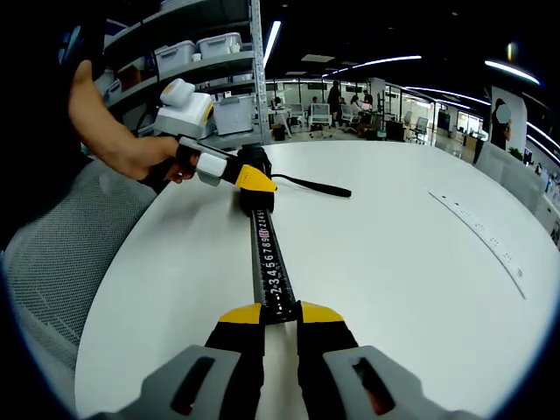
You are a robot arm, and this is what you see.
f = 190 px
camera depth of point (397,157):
47.5 cm
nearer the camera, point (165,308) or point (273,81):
Point (165,308)
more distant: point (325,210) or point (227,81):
Point (227,81)
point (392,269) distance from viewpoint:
16.0 cm
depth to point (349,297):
14.3 cm
